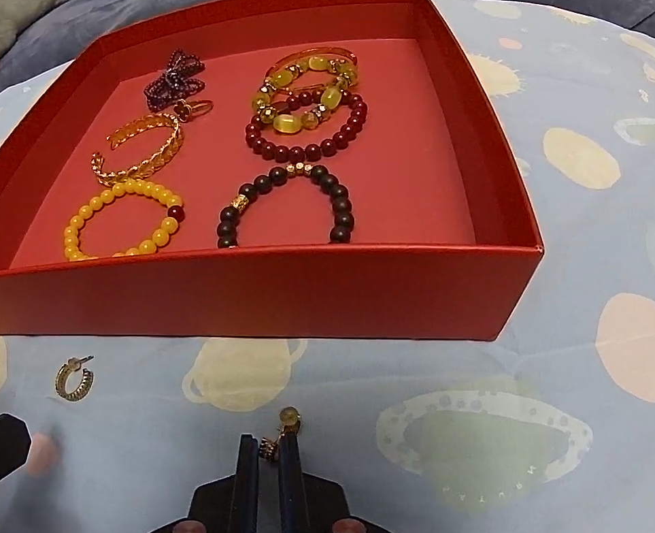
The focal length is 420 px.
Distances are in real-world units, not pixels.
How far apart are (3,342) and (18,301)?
0.175ft

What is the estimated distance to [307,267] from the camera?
0.110 m

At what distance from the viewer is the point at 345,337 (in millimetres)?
141

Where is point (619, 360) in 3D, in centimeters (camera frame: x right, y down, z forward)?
(11.0, 2.8, 12.7)

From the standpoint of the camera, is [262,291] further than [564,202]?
No

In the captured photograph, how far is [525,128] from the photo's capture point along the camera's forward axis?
206 millimetres

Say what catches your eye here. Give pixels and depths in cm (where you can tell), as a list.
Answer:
- dark bead bracelet [288,207]
- red box [227,289]: 12.0 cm
- yellow bead bracelet [120,221]
- gold hoop earring [73,380]
- grey plush mouse [3,20]

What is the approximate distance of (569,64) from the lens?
257 millimetres

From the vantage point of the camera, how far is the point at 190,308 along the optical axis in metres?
0.131

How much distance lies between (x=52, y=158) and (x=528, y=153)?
277 mm

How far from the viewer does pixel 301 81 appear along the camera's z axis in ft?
0.819

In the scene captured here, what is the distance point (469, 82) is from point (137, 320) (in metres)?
0.159

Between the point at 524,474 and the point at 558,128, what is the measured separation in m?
0.186

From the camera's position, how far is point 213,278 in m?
0.116

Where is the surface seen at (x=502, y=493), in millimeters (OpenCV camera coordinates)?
(56, 65, 107)

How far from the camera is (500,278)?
0.107 meters

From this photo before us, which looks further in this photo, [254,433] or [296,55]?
[296,55]

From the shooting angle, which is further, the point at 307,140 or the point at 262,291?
the point at 307,140
